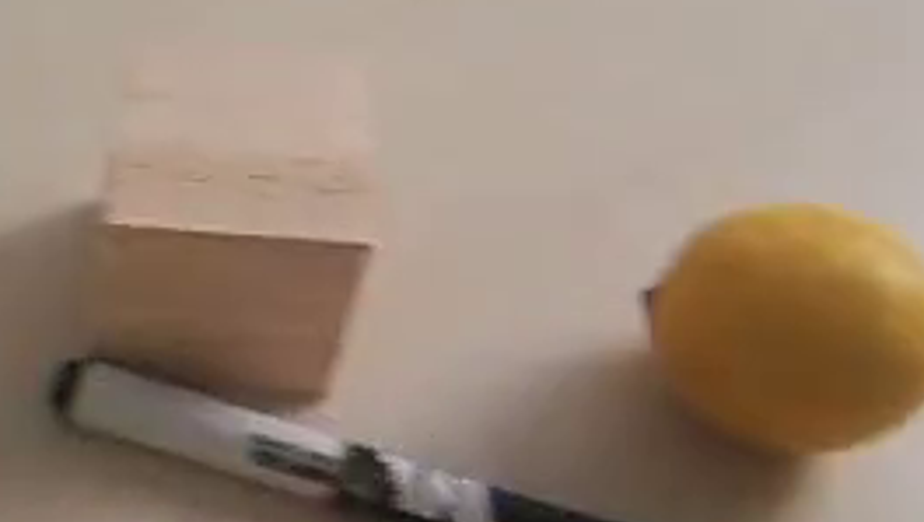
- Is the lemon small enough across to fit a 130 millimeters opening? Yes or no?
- Yes.
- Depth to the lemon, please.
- Estimated at 383 millimeters.
